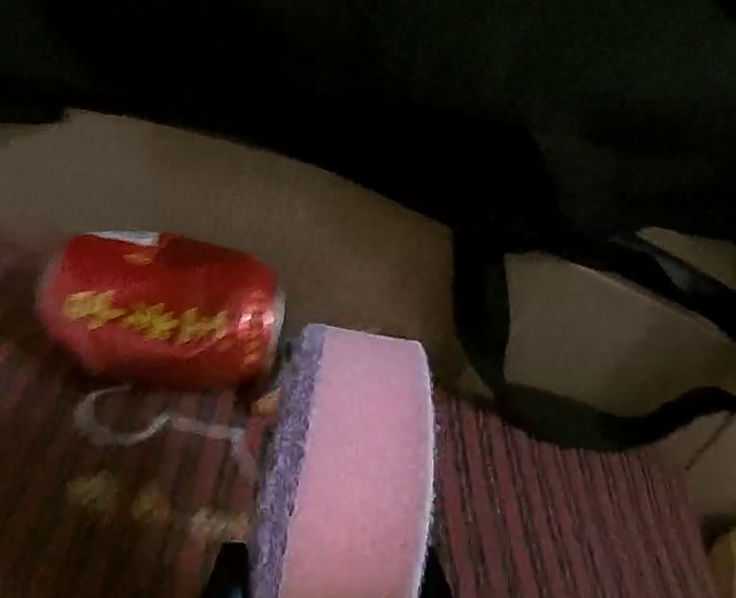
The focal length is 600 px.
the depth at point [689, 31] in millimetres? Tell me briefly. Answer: In this image, the depth of point [689, 31] is roughly 222 mm.
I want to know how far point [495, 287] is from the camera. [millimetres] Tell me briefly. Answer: The depth of point [495, 287] is 303 mm.
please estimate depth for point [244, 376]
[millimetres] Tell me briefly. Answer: Along the camera's viewing axis, point [244, 376] is 258 mm out.
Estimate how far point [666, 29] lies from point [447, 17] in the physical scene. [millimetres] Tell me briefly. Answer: The estimated distance from point [666, 29] to point [447, 17] is 100 mm.
